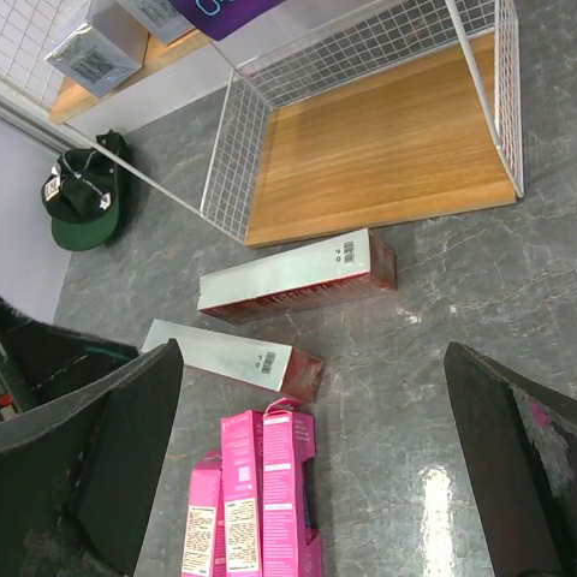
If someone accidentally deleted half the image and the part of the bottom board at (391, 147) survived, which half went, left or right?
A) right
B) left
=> B
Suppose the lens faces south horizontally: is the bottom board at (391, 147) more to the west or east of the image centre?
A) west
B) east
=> A
